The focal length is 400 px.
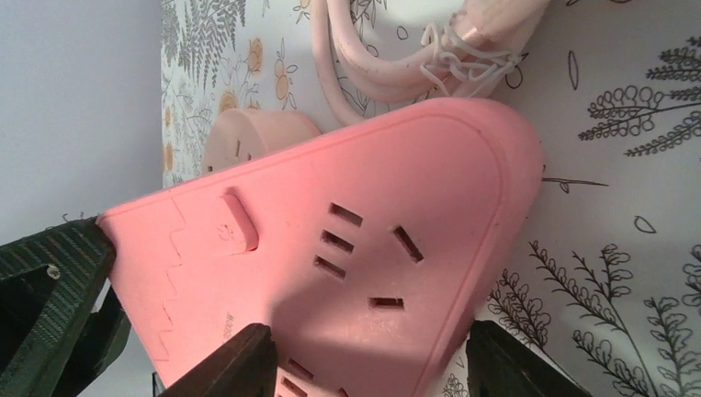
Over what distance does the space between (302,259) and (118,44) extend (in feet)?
1.48

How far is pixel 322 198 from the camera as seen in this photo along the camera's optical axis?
79 mm

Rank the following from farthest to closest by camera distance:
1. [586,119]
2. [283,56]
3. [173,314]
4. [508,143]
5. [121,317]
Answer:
1. [283,56]
2. [121,317]
3. [173,314]
4. [586,119]
5. [508,143]

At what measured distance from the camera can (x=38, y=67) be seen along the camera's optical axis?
0.40m

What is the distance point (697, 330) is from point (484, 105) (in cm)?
5.8

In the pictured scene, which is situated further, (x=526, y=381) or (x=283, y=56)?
(x=283, y=56)

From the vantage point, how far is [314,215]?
82 millimetres

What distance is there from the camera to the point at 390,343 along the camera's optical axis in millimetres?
80

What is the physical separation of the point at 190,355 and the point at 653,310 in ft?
0.40

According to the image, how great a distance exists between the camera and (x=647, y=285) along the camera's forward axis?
0.07 metres

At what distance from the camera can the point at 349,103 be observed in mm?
153

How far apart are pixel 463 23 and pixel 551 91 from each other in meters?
0.03

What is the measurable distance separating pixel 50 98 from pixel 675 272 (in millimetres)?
508

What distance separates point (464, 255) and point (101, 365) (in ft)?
0.56

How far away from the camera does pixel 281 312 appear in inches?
3.72

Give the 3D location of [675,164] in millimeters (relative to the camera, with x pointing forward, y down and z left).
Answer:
(70, -6, -61)

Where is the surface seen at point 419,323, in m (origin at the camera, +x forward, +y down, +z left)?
(0.076, 0.024, -0.013)

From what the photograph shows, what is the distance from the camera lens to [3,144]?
396 millimetres

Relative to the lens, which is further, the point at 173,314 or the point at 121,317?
the point at 121,317

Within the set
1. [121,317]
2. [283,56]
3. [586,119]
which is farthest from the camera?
[283,56]

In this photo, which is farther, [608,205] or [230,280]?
[230,280]

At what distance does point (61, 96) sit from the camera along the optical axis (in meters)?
0.41

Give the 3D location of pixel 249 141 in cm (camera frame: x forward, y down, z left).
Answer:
(15.8, -2.3, 4.0)
